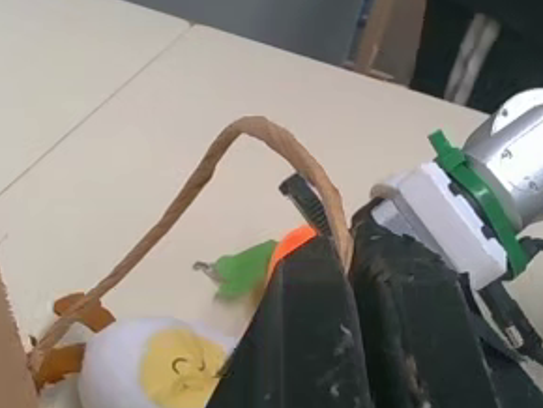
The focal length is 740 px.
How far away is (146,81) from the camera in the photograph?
23.02 inches

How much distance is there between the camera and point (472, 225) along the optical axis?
10.53 inches

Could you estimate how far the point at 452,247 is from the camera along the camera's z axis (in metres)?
0.267

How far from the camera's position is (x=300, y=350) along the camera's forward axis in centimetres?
6.6

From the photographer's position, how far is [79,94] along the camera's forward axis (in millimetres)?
542

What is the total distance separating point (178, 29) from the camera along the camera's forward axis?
691 mm

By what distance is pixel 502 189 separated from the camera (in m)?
0.305

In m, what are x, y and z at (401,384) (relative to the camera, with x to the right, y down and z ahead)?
(0.011, 0.016, 0.065)

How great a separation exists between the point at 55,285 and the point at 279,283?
316 millimetres

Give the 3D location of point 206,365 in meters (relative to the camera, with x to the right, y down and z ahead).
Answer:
(-0.025, 0.063, 0.292)

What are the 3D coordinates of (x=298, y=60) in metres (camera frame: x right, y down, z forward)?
(0.026, -0.134, 0.692)

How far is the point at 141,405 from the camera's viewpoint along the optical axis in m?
0.276

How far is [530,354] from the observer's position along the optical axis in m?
0.384
